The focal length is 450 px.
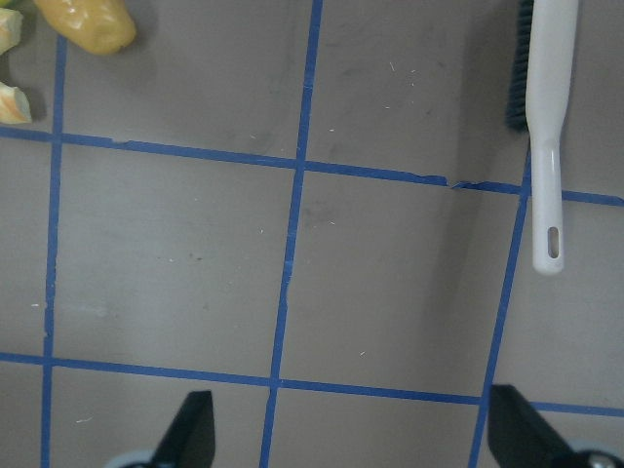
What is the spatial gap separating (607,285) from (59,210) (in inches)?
23.01

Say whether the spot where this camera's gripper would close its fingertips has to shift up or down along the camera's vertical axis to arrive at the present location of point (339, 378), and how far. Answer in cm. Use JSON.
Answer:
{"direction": "down", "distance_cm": 9.9}

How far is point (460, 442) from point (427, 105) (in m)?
0.374

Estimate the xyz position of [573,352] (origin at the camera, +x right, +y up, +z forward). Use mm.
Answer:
(289, -130, 500)

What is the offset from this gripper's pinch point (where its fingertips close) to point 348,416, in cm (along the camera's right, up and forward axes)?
(2.7, -14.4, 34.4)

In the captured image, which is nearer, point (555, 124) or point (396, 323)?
point (555, 124)

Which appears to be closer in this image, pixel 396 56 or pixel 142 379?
pixel 396 56

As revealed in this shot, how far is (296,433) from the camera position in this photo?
50.6 centimetres

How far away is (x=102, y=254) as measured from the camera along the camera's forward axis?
18.47 inches

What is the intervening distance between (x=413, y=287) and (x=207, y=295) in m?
0.220

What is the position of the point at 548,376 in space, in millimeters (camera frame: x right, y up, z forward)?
(262, -158, 504)

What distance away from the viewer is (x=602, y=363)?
50.4cm

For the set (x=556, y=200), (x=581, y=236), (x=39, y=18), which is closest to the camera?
(x=556, y=200)

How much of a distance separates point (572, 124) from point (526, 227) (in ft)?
0.376

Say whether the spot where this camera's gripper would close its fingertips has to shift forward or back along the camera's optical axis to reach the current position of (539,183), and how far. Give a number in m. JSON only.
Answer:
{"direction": "forward", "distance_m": 0.245}

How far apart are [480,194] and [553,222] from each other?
87 millimetres

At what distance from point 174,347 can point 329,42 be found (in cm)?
35.4

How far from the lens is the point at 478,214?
474 millimetres

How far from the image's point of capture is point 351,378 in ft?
1.633

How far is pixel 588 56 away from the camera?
45.2 cm

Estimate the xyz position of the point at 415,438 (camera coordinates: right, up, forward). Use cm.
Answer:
(11.6, -22.9, 51.1)

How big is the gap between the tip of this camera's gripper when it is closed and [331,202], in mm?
321

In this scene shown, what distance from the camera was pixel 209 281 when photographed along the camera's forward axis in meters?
0.476

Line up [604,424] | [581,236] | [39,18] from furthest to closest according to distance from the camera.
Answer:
[604,424]
[581,236]
[39,18]

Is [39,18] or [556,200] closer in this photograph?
[556,200]

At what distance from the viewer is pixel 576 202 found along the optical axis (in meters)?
0.475

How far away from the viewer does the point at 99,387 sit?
49.1cm
